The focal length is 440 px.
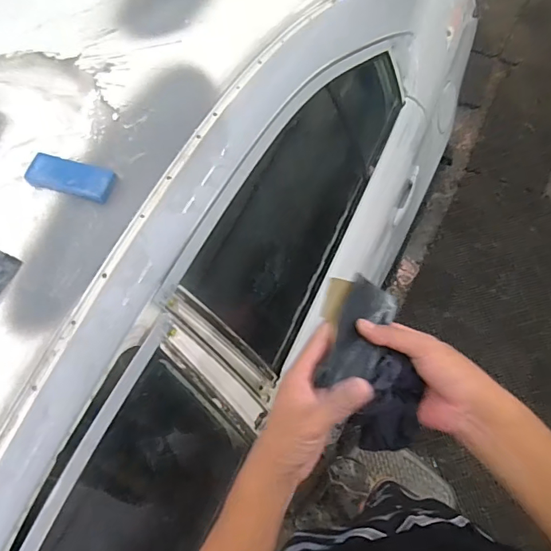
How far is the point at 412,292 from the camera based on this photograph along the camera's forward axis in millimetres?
2054

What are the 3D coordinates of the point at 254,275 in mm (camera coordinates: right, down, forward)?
(-65, -1, 1372)

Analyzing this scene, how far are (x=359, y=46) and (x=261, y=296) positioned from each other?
716 millimetres

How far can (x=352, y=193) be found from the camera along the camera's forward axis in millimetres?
1102

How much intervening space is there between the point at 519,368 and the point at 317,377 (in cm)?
174.9

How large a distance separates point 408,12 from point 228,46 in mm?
613

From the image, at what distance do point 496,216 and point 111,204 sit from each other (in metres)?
1.86

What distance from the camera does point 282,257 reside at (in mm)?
1389

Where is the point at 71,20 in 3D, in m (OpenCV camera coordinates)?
(-0.399, -0.500, 0.865)

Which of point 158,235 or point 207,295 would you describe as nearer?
point 158,235

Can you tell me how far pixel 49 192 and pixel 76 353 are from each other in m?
0.27

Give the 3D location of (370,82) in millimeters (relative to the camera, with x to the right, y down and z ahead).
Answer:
(236, -477, 1092)

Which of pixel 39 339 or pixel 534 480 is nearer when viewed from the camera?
pixel 534 480

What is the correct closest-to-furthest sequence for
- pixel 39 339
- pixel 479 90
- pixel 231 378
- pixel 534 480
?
pixel 534 480, pixel 39 339, pixel 231 378, pixel 479 90

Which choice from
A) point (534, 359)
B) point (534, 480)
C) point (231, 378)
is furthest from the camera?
point (534, 359)

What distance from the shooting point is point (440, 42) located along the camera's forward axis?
4.084 feet

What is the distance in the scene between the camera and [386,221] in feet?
4.01

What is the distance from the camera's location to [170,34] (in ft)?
2.74

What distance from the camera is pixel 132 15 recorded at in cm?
86.1

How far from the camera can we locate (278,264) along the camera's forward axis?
138.1 cm

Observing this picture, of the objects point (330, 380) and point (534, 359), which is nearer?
point (330, 380)

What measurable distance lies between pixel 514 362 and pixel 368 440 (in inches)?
65.90

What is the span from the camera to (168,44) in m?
0.83
